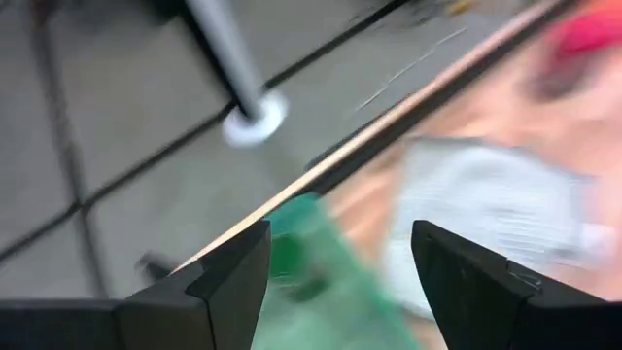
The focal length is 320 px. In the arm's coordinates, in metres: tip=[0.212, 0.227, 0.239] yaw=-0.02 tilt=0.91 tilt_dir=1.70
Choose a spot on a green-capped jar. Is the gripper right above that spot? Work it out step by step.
Green-capped jar: at (289, 261)
Going straight down, the gripper lands at: (371, 322)
Error right in the picture ≈ -0.060 m
Error up in the picture ≈ 0.038 m
Picture right, in the arm's axes = (cos(yaw), sin(yaw)) = (cos(-0.02), sin(-0.02)) = (1.000, -0.020)
Picture up, in the arm's axes = (-sin(yaw), cos(yaw)) = (0.020, 1.000)
Move = error right × picture right + error up × picture up = -0.060 × (1.000, -0.020) + 0.038 × (0.020, 1.000) = (-0.059, 0.039) m
Target = tip + move = (0.212, 0.227) + (-0.059, 0.039) = (0.153, 0.266) m
Length of the move = √((-0.059)² + 0.039²) = 0.071 m
Lined up (within 0.02 m)? 0.071 ≥ 0.02, so no
